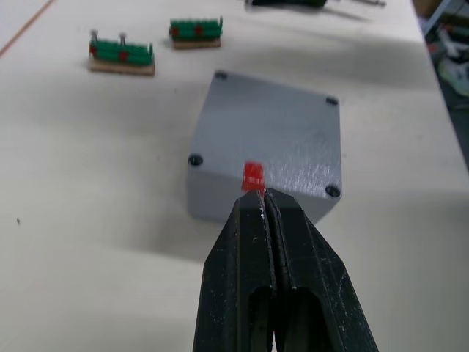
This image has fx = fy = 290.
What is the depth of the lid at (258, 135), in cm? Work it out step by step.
True size ~ 7.4 cm
Edge pixels: (198, 121), (340, 154)
Size in the image = sqrt((340 - 198)**2 + (154 - 121)**2) = 146 px
Depth = focal length * true size / size in the image = 290 * 7.4 / 146 = 14.7 cm
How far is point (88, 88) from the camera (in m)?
0.22
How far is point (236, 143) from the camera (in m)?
0.14
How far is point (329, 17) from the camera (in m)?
0.32
